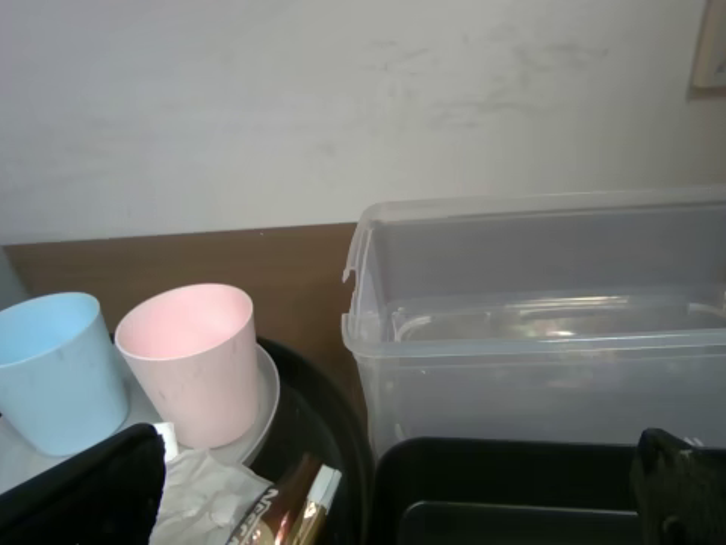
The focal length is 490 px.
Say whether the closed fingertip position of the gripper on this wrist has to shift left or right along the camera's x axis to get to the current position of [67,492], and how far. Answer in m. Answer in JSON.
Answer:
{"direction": "left", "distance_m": 0.048}

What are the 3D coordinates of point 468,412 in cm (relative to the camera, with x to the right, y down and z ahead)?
(5.5, 7.3, 25.2)

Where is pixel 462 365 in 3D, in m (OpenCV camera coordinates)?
(0.047, 0.044, 0.229)

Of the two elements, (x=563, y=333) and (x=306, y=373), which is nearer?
(x=306, y=373)

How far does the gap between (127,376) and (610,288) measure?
0.38 meters

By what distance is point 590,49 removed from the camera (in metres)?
0.51

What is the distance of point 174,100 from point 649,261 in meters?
0.52

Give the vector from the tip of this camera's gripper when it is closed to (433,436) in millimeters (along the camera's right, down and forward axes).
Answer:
(31, 50, 157)

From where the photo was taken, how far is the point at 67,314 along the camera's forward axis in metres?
0.33

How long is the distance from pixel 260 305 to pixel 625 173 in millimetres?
459

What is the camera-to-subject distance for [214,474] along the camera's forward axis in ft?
0.95

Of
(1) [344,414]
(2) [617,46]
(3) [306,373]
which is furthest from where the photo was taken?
(2) [617,46]

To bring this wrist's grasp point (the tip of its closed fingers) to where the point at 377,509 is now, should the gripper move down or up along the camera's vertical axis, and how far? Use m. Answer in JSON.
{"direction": "down", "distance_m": 0.079}

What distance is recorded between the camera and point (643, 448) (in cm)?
8.8

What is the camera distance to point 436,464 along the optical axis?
25.7cm

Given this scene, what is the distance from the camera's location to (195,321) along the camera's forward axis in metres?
0.32

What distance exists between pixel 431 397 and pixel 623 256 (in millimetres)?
244

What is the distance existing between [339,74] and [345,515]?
1.475 feet

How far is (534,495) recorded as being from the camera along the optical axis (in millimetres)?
256

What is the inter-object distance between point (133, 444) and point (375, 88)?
1.713ft

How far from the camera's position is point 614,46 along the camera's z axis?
511 millimetres

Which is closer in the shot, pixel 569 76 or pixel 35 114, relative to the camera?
pixel 569 76

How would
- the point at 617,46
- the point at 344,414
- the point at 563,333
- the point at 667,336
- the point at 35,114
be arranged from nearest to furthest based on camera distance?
the point at 667,336
the point at 344,414
the point at 563,333
the point at 617,46
the point at 35,114

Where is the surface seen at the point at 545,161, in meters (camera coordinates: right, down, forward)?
(0.221, -0.135, 0.580)

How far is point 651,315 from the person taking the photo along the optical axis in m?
0.39

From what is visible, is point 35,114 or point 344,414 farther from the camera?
point 35,114

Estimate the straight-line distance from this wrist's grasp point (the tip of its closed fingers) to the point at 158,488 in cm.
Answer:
4.6
